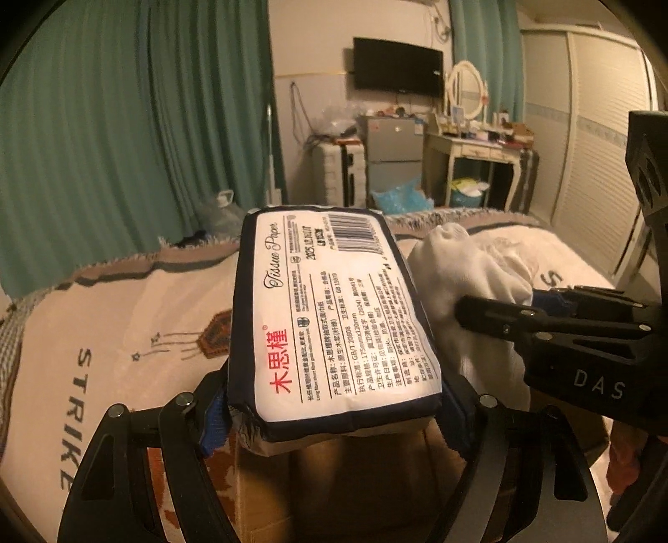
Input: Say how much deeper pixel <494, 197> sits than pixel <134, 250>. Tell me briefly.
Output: Something like 79.4 centimetres.
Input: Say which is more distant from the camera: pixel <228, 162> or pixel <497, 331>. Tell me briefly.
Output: Probably pixel <228, 162>.
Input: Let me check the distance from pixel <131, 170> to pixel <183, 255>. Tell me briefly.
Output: My estimate is 132.4 centimetres.
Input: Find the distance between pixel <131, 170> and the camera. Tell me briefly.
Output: About 108.2 centimetres from the camera.
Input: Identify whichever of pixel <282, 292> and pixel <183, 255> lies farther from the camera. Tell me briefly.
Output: The more distant is pixel <183, 255>.
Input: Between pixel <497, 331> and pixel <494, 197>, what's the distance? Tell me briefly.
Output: approx 242.3 centimetres
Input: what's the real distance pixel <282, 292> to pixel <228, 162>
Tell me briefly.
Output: About 196.4 centimetres apart.
